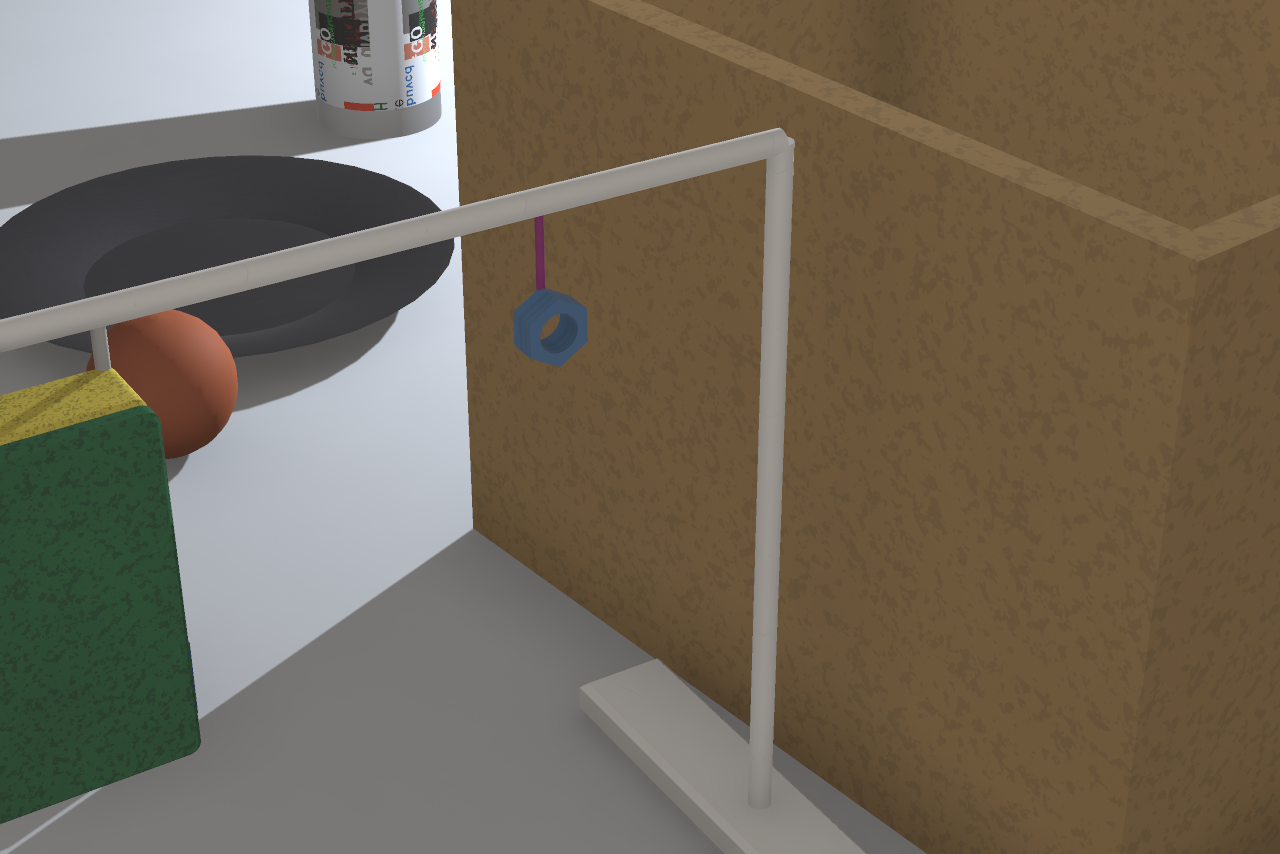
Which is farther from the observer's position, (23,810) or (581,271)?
(581,271)

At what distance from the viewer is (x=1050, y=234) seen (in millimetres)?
566

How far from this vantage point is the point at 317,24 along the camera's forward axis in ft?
3.75

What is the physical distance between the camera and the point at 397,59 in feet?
3.74

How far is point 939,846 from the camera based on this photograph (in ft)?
2.23

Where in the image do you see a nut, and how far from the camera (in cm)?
(561, 337), 56.9 cm

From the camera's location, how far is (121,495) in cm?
49.5

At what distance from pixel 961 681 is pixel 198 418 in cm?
33.9

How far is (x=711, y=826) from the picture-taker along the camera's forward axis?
2.253 feet

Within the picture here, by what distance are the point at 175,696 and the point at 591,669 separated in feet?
0.85

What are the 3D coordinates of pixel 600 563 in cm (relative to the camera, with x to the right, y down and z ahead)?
(-1.3, 4.6, 78.1)

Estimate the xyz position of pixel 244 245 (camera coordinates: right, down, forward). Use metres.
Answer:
(-0.177, -0.081, 1.041)

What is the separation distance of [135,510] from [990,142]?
43.2 cm

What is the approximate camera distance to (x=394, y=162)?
1132 mm

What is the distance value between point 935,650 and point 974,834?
2.24 inches

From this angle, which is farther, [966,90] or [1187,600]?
[966,90]

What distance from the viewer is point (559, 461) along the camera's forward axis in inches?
30.75

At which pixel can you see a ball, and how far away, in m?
(176, 375), 0.853 m

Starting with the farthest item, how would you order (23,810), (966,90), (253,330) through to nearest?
(253,330), (966,90), (23,810)
